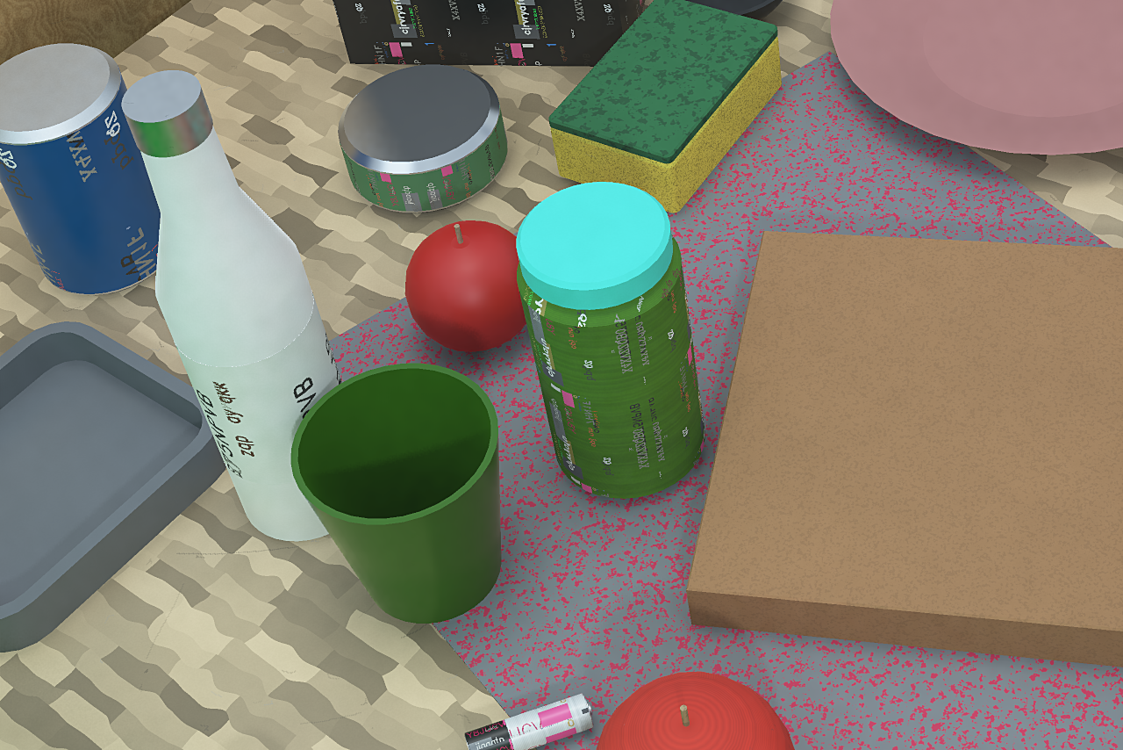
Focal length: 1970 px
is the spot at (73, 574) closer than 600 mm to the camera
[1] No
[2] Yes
1

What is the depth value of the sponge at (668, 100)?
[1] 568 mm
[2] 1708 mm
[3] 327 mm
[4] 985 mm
4

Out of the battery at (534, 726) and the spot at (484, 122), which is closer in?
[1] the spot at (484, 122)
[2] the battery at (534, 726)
2

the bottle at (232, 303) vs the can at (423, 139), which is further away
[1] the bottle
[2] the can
2

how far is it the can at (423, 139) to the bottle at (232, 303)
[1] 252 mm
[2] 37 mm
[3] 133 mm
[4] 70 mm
1

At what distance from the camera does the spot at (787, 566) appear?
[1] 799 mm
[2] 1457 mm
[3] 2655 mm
1

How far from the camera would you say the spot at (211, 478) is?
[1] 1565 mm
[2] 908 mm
2

